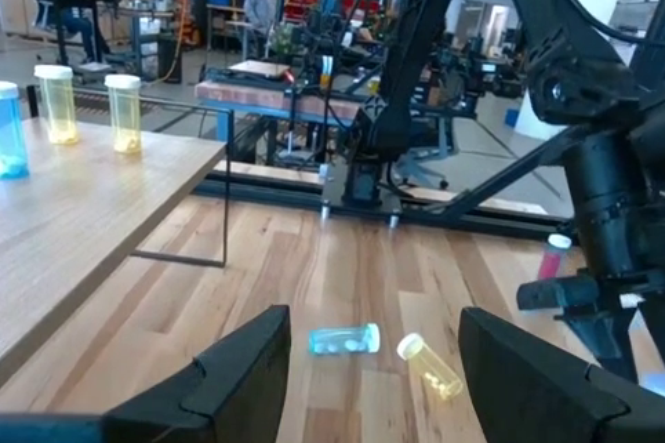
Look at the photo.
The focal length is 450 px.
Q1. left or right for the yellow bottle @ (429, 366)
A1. right

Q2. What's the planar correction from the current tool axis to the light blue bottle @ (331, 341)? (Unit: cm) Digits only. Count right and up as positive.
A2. (-2.1, -16.4)

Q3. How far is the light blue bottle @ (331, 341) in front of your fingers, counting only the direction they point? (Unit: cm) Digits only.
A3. 26.3

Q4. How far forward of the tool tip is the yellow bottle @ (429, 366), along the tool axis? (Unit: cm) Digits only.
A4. 25.7

